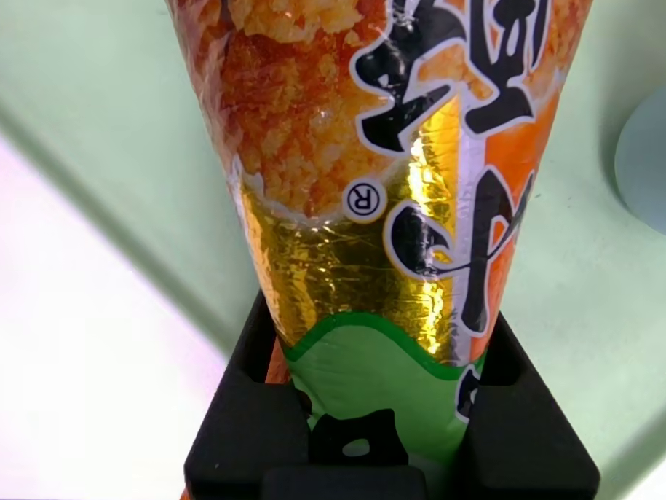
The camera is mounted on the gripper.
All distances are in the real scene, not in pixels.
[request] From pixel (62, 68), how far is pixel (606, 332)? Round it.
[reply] ~11 inches.
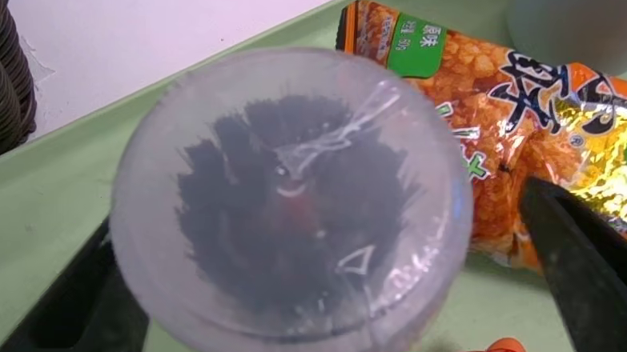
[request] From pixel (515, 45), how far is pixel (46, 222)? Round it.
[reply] ~9 inches.
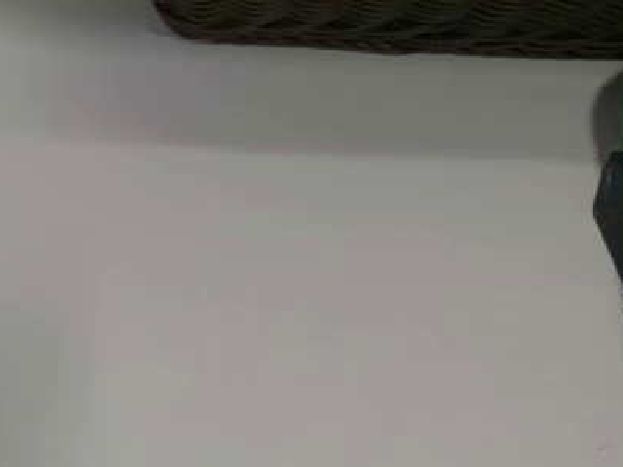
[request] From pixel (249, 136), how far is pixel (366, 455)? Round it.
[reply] ~5 inches.
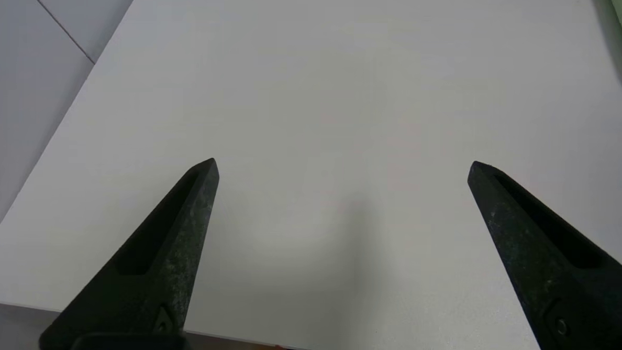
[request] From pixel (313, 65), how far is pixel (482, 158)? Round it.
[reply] ~6 inches.
